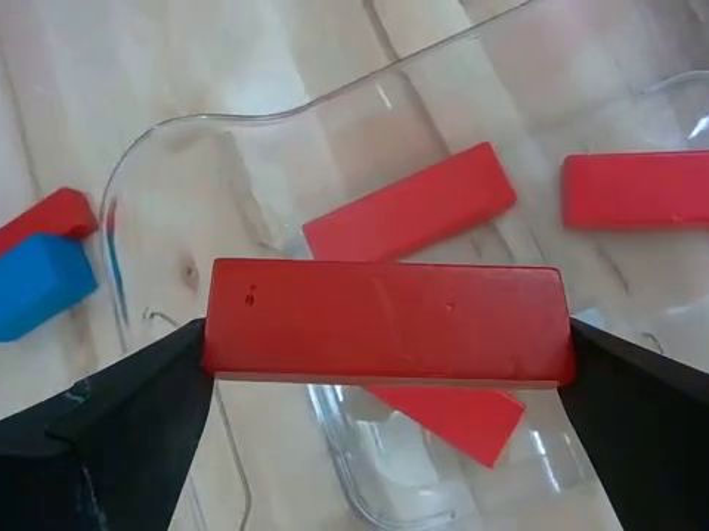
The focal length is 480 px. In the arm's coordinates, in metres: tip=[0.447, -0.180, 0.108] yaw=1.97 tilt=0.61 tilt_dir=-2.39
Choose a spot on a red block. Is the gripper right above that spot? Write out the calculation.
Red block: pixel (386, 325)
Spot straight below the gripper: (395, 343)
Gap right in the image ≈ 0.000 m
Gap up in the image ≈ 0.003 m
Image right, in the arm's axes = (cos(yaw), sin(yaw)) = (cos(1.97), sin(1.97)) = (-0.389, 0.921)
Image up, in the arm's axes = (-sin(yaw), cos(yaw)) = (-0.921, -0.389)
Move = gap right · image right + gap up · image up = 0.000 · (-0.389, 0.921) + 0.003 · (-0.921, -0.389) = (-0.003, -0.001) m
Goal = tip + move = (0.447, -0.180) + (-0.003, -0.001) = (0.444, -0.181) m
Distance to move = √((-0.003)² + (-0.001)²) = 0.003 m
Lined up (within 0.02 m)? 0.003 < 0.02, so yes
